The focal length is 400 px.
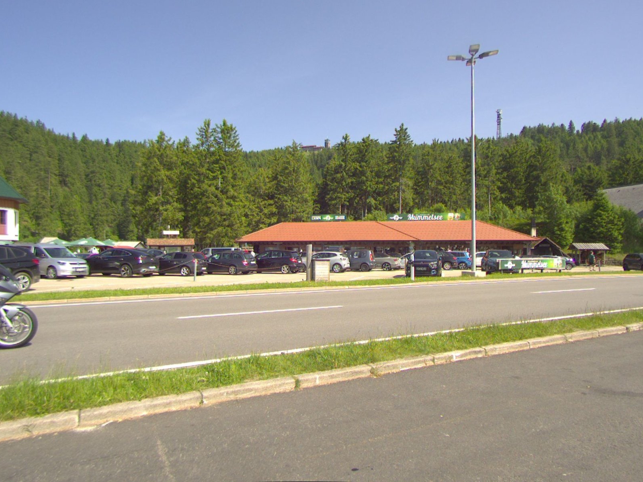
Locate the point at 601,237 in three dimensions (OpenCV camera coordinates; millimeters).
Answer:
(38755, -471, 56505)

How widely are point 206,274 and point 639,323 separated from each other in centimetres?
1933

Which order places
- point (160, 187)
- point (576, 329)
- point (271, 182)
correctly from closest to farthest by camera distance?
point (576, 329)
point (160, 187)
point (271, 182)

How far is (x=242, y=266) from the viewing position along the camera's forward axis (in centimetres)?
2436

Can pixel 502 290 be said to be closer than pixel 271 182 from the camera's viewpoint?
Yes

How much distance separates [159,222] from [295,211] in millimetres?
26740

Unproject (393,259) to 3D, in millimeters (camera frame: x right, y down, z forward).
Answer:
(5514, 1367, 30843)

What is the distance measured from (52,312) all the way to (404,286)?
1079 centimetres

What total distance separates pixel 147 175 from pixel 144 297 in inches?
2149

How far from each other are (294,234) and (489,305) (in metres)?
47.2

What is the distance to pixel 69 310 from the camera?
27.9 ft

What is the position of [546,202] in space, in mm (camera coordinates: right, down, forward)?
(32719, -5393, 59147)

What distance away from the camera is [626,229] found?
58030mm

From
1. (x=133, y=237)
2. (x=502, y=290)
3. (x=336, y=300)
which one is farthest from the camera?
(x=133, y=237)

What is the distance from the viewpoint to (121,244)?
4291 cm

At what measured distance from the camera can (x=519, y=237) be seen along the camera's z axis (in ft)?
172

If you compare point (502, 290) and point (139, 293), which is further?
point (502, 290)

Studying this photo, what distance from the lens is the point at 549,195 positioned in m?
58.5

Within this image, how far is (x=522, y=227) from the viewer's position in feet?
200

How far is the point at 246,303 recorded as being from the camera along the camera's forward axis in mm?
9744

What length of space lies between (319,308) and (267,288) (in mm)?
4486

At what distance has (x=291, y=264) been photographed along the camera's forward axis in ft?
84.2
